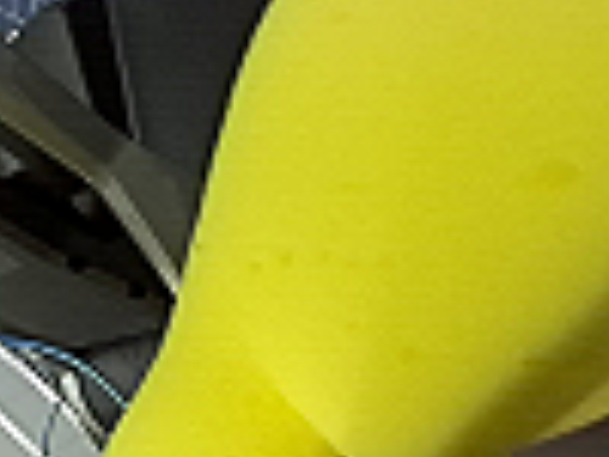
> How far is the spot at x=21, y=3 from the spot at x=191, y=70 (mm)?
651 millimeters
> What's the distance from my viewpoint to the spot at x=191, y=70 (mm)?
410 millimeters
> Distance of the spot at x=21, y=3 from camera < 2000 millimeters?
yes
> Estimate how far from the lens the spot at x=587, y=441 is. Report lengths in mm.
280 millimeters
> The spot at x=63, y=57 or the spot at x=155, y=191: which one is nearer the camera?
the spot at x=155, y=191
